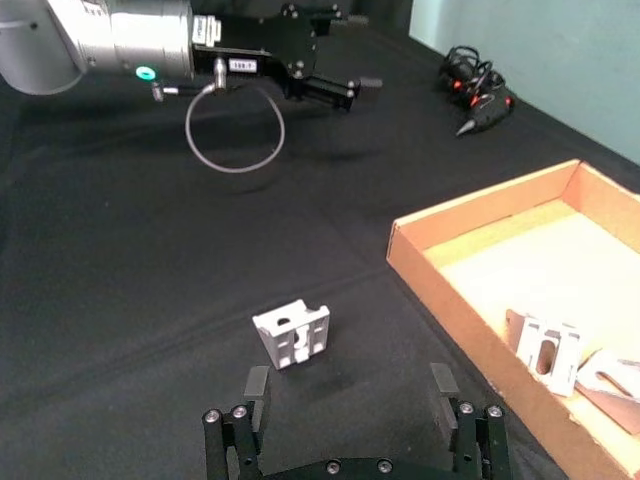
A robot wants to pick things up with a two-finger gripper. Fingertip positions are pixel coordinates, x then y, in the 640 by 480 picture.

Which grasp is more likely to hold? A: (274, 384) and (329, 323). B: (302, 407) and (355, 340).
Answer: A

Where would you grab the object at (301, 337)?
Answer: [[255, 373], [341, 329]]

